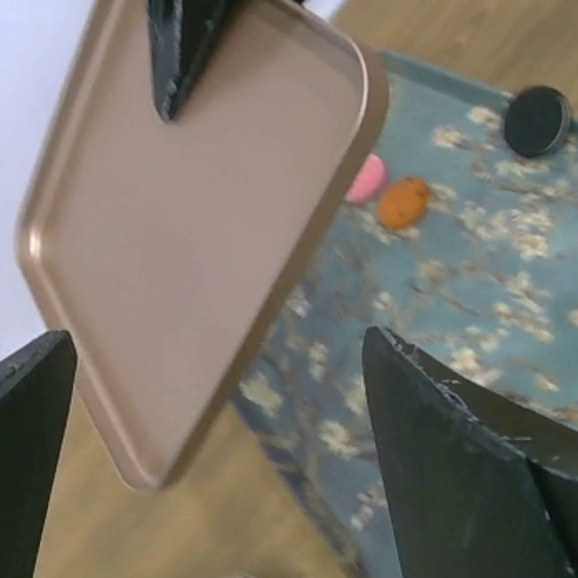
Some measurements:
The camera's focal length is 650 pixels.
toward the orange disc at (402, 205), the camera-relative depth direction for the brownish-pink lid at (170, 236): farther
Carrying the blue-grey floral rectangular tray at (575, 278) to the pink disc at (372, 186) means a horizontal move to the left in the frame.
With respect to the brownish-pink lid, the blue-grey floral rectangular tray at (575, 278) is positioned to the right in the frame.
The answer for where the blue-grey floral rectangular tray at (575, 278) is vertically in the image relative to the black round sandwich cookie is down.
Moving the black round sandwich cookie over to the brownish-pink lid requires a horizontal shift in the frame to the left.
